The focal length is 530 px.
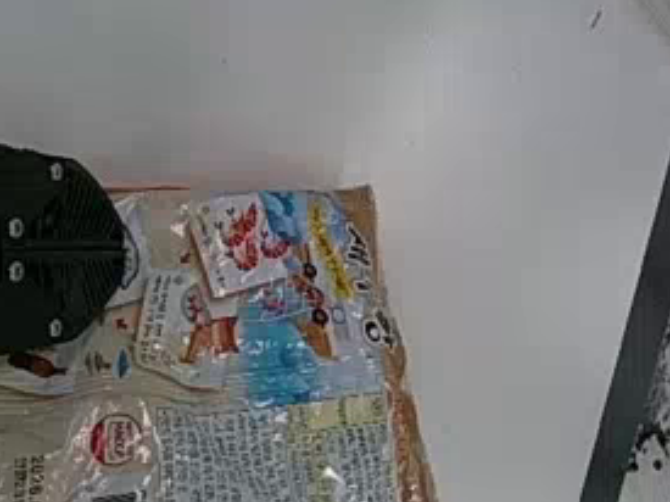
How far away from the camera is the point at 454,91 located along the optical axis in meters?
0.316

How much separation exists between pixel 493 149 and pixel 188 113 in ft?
0.644

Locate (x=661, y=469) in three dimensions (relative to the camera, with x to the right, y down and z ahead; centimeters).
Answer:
(125.0, 84.1, 215.7)

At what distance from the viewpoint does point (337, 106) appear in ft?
0.886

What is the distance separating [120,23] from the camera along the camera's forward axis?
20.7cm

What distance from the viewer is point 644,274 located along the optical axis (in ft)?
6.464

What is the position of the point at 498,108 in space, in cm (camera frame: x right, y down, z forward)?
(10.0, -8.9, 33.8)

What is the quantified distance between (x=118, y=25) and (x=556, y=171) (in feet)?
0.964

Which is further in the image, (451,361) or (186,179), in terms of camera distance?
(451,361)

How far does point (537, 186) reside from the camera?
1.193ft

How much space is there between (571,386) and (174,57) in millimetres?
350

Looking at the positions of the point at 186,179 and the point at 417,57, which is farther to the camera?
the point at 417,57

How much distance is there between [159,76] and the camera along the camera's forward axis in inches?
8.58

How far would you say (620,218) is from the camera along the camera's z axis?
0.421 metres

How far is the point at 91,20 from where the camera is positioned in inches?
7.93

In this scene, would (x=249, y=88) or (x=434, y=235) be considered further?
(x=434, y=235)

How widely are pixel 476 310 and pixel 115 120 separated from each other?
0.777 feet

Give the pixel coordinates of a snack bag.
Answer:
(298, 469)
